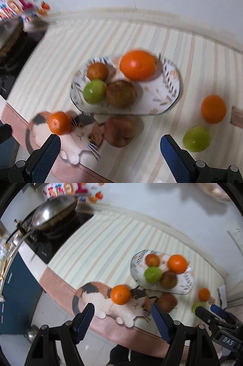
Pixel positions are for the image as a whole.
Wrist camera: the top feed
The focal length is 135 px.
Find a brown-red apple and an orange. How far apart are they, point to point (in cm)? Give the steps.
Brown-red apple: at (119, 131), depth ≈ 24.8 cm
Orange: at (60, 122), depth ≈ 31.0 cm
Gap in the image plane ≈ 14.0 cm
Depth gap = 31.0 − 24.8 = 6.2 cm
Straight-line distance = √(gap in the image plane² + depth gap²) = √(14.0² + 6.2²) = 15.3 cm
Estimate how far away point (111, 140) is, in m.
0.254
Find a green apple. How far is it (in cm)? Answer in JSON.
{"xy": [196, 139], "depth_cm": 21.2}
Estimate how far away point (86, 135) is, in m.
0.328
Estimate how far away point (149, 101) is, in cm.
30.5
